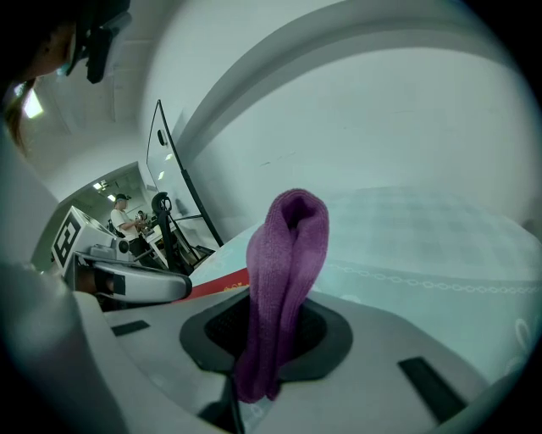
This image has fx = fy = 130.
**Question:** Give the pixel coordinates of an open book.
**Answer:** I don't see any open book in this image.

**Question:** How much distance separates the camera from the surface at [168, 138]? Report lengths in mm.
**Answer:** 603 mm

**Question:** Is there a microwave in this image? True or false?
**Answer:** false

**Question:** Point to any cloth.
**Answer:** [284, 247]

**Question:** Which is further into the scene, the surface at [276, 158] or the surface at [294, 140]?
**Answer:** the surface at [276, 158]

